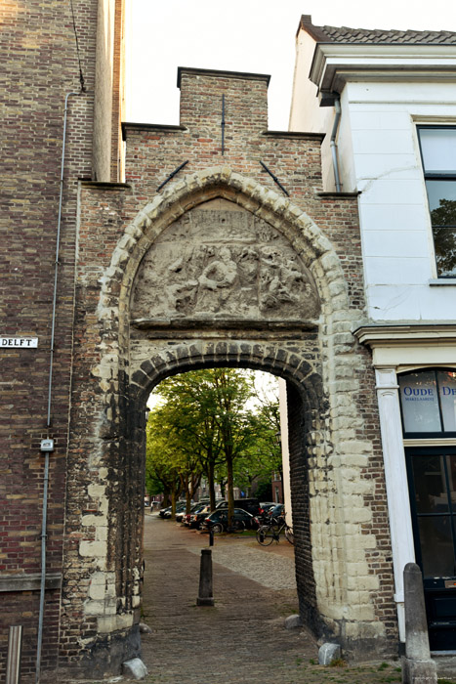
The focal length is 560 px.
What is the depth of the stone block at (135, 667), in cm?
683.2
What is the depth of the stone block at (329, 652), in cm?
713.7
